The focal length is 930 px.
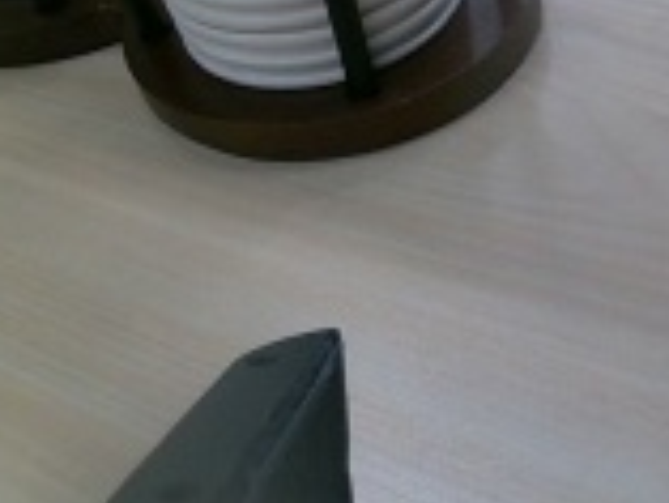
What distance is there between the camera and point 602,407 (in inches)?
6.32

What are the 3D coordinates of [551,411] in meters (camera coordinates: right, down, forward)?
(0.039, 0.029, 0.163)

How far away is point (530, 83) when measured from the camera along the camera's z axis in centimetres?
22.4

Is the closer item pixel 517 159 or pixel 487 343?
pixel 487 343

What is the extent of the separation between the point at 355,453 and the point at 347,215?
0.061 metres

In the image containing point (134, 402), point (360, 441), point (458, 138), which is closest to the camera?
point (360, 441)

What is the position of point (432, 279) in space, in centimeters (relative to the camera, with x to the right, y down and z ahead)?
(2.0, 0.6, 19.1)

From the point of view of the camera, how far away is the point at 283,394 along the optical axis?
0.088m

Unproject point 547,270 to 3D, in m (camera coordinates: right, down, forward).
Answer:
(0.043, 0.004, 0.185)

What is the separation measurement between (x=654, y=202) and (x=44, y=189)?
143 millimetres

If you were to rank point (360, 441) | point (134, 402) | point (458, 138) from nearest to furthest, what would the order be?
point (360, 441), point (134, 402), point (458, 138)

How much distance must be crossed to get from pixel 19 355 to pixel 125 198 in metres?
0.045

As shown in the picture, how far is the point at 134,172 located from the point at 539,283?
0.104 meters

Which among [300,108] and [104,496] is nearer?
[104,496]

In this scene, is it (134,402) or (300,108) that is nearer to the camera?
(134,402)

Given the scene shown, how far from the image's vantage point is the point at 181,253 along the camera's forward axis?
0.215 metres

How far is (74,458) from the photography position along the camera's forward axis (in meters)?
0.185

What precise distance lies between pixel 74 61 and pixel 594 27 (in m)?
0.139

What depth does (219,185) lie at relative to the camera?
8.92 inches

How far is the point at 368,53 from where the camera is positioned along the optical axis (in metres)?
0.211

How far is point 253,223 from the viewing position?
0.215 m

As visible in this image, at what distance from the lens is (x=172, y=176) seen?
0.233 m

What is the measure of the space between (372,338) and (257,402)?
99mm
